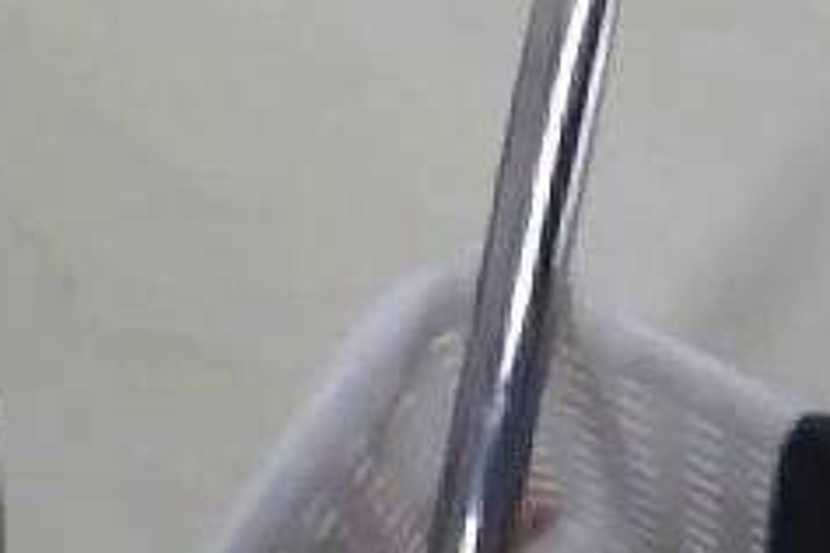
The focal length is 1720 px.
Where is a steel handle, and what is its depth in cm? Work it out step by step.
Location: (530, 236)
Endpoints: (476, 274), (562, 293)
Size in the image = sqrt((562 - 476)^2 + (293 - 274)^2) = 88 px
Physical size ≈ 1.1 cm
Depth = focal length * physical size / size in the image = 1720 * 1.1 / 88 = 21.5 cm
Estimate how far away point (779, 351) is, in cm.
31.4
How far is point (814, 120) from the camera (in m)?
0.333
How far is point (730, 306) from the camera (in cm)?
31.9
